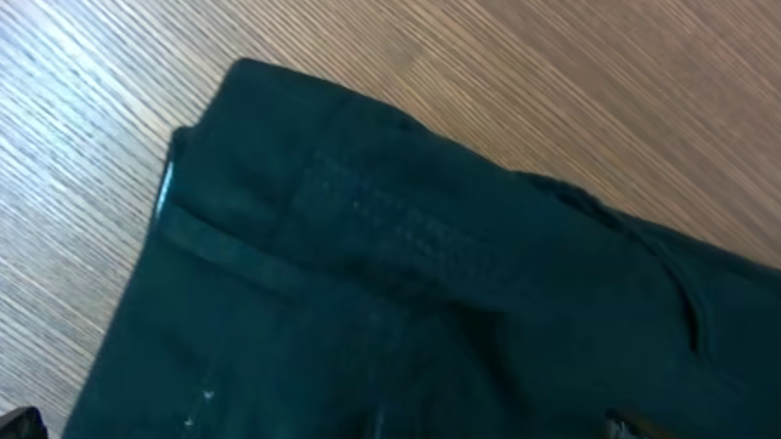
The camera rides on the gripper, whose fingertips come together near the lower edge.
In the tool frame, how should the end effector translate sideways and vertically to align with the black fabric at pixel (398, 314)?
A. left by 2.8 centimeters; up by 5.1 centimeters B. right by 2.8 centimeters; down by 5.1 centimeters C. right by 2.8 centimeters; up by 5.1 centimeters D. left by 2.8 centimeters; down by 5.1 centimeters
B

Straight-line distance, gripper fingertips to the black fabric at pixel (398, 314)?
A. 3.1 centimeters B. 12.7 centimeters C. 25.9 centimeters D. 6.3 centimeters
B

